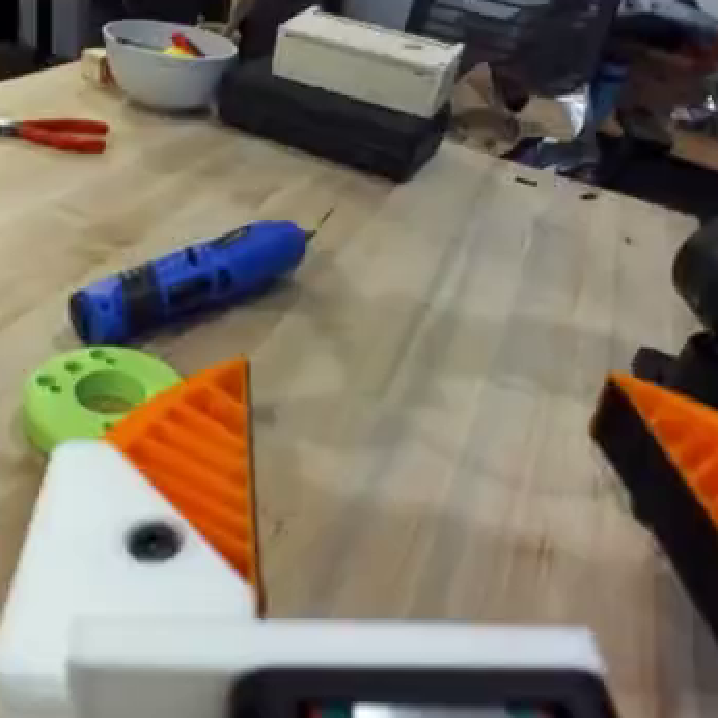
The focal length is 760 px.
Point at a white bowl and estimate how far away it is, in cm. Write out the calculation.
Location: (164, 81)
Edges: (109, 60), (223, 71)
Span in pixels = sqrt((223 - 109)^2 + (71 - 60)^2) = 115 px
Physical span ≈ 12.4 cm
Depth = focal length * physical span / span in pixels = 760 * 12.4 / 115 = 81.9 cm
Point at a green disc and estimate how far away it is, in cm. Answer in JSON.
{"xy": [86, 387], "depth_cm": 41.6}
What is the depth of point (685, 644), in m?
0.361
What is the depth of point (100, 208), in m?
0.635
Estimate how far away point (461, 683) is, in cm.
8.5
